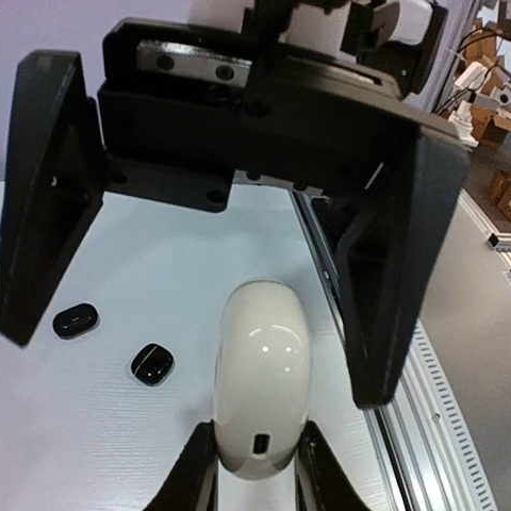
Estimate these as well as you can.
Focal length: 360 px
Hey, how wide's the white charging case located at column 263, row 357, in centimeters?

It's about 2.1 centimeters across.

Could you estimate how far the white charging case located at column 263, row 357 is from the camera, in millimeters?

Approximately 75 millimeters.

